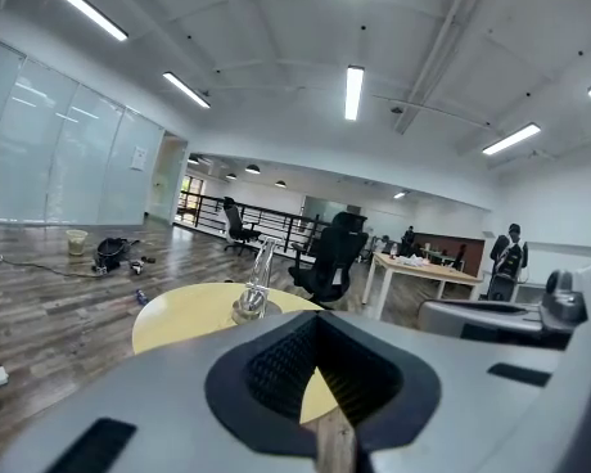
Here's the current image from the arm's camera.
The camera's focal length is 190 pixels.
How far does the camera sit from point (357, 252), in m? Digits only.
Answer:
1.753
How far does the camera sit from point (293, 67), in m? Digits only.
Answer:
2.753
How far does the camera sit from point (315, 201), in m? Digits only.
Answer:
5.005
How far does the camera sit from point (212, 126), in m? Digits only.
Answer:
4.414
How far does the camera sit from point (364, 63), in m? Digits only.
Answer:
2.204
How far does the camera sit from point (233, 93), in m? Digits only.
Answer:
3.902
